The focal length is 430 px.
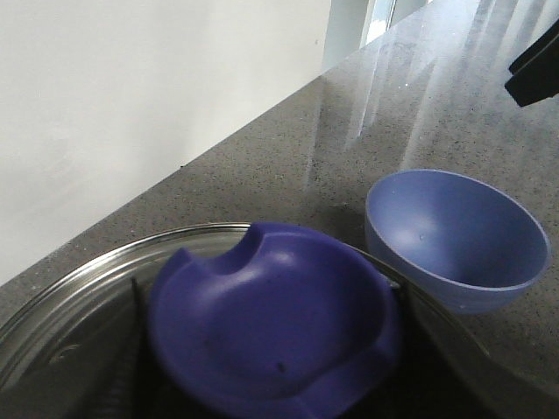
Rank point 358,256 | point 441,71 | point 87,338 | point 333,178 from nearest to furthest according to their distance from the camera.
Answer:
point 87,338 → point 358,256 → point 333,178 → point 441,71

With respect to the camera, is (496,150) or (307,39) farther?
(307,39)

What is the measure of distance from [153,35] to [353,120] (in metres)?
0.320

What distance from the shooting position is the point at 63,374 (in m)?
0.062

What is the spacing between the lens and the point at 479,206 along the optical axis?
16.22 inches

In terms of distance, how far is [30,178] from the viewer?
33.4 cm

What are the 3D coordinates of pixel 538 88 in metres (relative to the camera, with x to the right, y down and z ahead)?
(0.166, -0.077, 0.276)

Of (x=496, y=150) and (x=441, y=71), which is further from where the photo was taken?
(x=441, y=71)

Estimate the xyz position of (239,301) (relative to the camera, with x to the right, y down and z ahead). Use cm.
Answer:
(-1.0, 2.4, 11.5)

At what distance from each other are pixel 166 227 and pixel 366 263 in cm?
32.4

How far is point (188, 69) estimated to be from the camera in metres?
0.440

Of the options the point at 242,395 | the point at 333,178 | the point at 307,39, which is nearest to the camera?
the point at 242,395

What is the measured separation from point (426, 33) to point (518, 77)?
743 millimetres

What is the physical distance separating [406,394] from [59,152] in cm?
33.1

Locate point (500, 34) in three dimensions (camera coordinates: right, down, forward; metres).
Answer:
(0.506, -0.401, 0.982)

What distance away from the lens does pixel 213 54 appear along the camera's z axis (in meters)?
0.466

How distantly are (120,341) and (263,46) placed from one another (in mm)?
517

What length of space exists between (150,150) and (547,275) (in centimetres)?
40.4

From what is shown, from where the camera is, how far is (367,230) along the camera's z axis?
36.1 cm

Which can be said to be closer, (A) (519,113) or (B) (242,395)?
(B) (242,395)

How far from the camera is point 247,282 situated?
0.118 m

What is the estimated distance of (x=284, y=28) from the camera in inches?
22.58

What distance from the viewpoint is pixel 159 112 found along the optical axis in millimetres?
428
